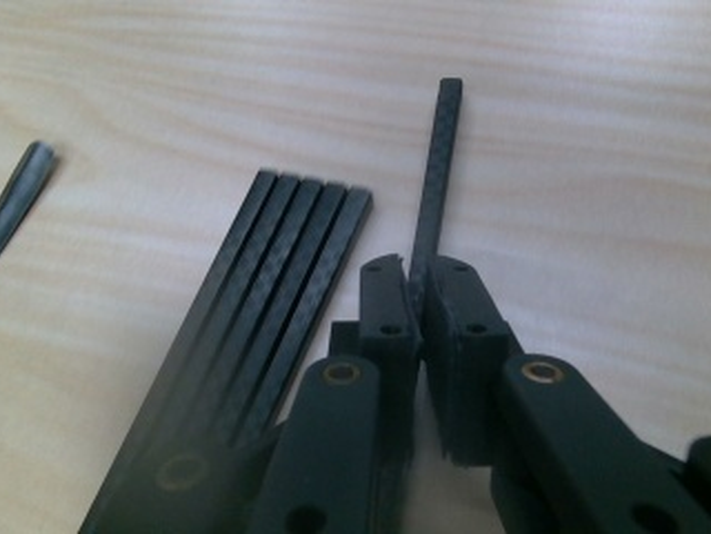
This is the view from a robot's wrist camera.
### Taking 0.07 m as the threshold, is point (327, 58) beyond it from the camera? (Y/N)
Y

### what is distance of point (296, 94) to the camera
It's about 0.144 m away.

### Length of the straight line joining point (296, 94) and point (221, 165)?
I get 0.031 m.

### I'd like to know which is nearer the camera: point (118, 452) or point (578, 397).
That's point (578, 397).

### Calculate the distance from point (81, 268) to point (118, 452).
Just about 0.052 m.

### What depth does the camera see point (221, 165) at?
0.139 m from the camera.

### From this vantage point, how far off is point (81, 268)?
Looks like 0.133 m.

